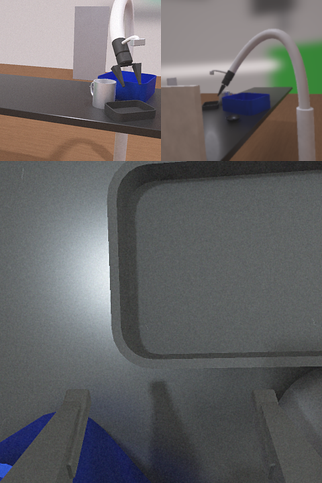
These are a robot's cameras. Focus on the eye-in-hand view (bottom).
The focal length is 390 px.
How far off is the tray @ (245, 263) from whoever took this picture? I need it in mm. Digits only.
237
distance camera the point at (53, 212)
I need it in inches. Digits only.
10.0
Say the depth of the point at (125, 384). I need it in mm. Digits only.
250
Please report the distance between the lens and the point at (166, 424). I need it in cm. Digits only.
24.7
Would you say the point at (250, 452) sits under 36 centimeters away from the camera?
yes
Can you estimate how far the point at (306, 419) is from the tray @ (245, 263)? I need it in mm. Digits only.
98
